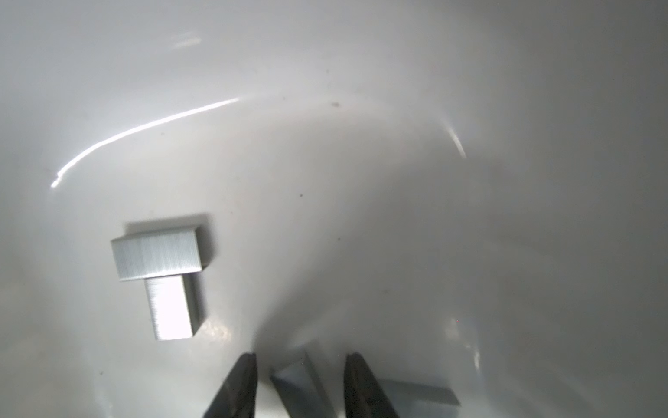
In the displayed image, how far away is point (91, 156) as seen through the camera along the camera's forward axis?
77 mm

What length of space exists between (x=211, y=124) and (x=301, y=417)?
91mm

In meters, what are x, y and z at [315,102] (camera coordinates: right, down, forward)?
(-0.006, -0.028, 0.081)

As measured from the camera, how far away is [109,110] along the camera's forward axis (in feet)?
0.250

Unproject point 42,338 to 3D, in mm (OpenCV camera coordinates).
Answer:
(-88, 37, 79)

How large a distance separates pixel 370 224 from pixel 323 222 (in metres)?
0.014

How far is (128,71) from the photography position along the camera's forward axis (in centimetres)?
7.8

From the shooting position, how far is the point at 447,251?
0.093m

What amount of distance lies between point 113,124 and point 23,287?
5.2 cm

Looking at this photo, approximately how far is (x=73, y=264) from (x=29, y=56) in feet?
0.191

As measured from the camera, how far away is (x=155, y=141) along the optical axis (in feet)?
0.259

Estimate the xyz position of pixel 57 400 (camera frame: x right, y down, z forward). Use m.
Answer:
(-0.086, 0.056, 0.082)

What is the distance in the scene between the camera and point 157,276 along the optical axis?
85 mm

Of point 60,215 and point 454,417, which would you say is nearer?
point 60,215

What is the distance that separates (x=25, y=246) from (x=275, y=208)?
7.4 cm

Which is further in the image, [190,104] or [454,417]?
[454,417]

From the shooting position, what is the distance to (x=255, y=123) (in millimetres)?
82

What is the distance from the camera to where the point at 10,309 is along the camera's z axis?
0.235 feet

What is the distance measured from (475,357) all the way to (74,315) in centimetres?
12.8

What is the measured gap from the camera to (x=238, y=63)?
0.257 ft

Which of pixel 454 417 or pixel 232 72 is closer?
pixel 232 72
